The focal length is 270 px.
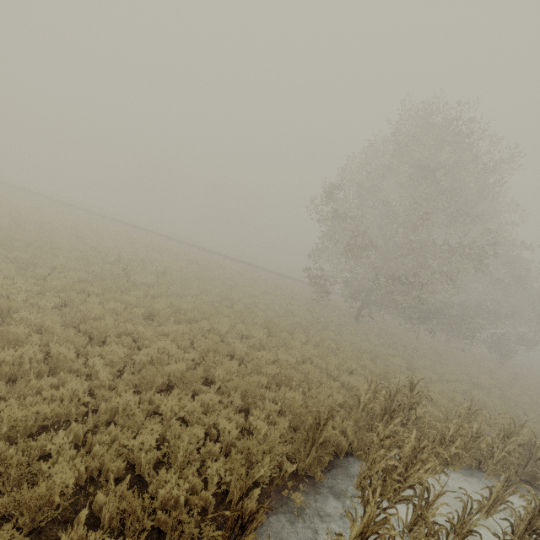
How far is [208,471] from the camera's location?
4.44 metres

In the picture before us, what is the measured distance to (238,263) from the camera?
3409 cm

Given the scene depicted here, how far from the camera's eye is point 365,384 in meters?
7.91

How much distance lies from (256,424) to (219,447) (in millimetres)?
1278

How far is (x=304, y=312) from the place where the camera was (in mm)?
19016

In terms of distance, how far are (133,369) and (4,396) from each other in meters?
2.45

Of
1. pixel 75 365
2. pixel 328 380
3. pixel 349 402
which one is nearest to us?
pixel 75 365

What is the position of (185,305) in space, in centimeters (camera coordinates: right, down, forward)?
(-375, 158, 1193)

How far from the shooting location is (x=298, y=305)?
21.5 m

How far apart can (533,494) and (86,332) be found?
11799mm

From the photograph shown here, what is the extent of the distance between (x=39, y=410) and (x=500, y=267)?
101 ft

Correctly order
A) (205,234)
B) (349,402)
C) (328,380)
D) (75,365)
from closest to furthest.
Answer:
(75,365) → (349,402) → (328,380) → (205,234)

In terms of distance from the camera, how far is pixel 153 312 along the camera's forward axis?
1024cm

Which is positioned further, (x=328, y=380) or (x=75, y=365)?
(x=328, y=380)

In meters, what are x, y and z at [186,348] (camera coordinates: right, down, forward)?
(-2.75, 2.58, 8.92)

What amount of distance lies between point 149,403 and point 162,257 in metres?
15.6

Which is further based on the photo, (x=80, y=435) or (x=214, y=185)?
(x=214, y=185)

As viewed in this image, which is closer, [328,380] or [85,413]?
[85,413]

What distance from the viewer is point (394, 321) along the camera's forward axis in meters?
32.1

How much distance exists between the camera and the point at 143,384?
20.3ft

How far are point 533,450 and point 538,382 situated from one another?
24.4 metres

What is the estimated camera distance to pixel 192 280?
18.3 meters
